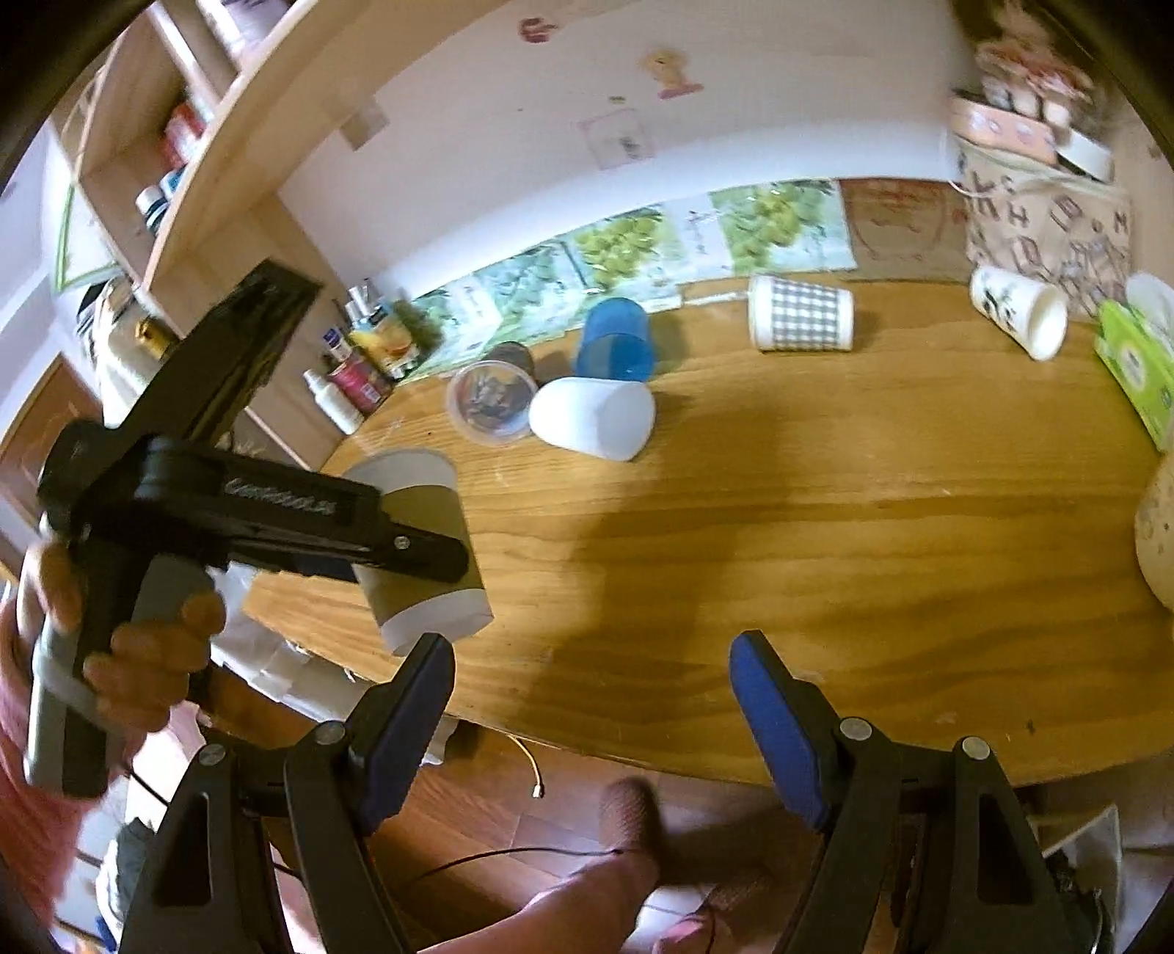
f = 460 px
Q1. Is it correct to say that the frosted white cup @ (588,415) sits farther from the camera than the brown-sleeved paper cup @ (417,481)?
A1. Yes

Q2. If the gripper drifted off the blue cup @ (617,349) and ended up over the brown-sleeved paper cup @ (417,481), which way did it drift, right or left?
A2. Left

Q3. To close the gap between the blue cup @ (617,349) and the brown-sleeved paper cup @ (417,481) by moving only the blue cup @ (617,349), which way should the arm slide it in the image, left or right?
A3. Left

